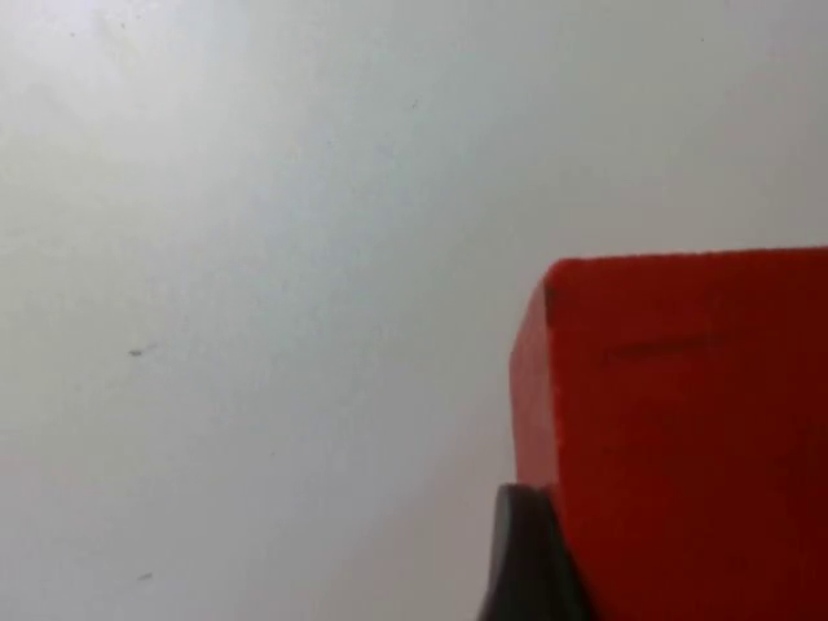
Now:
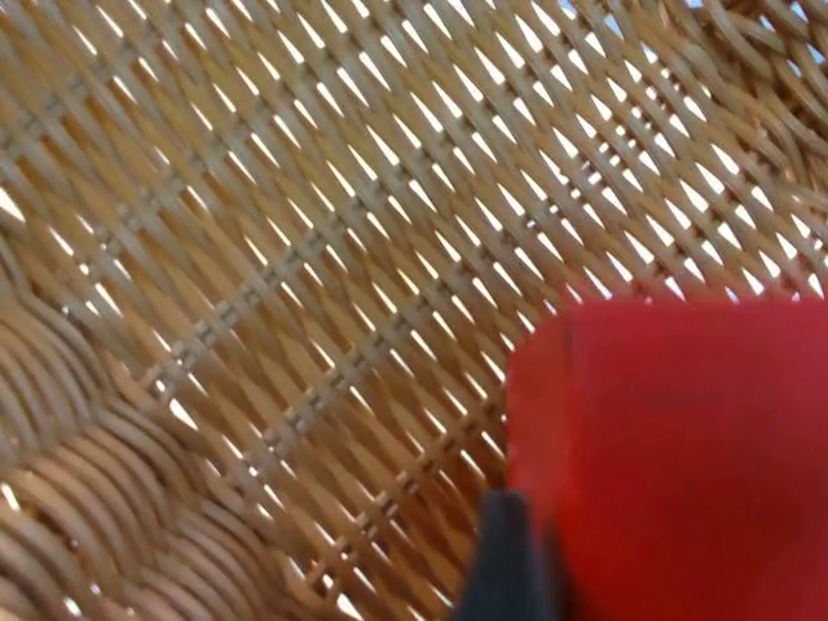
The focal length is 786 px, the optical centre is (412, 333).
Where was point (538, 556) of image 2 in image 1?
on the gripper
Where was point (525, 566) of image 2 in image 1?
on the gripper
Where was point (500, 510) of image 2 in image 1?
on the gripper
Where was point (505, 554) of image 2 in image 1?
on the gripper
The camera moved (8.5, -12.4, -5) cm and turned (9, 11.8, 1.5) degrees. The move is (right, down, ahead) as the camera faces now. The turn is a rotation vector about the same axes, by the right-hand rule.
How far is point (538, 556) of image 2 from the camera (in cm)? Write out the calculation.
Match in image 1: it moves with the camera, so can't triangulate
Estimated depth ≈ 9.5 cm
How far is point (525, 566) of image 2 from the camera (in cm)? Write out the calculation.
Match in image 1: it moves with the camera, so can't triangulate
Estimated depth ≈ 9.2 cm
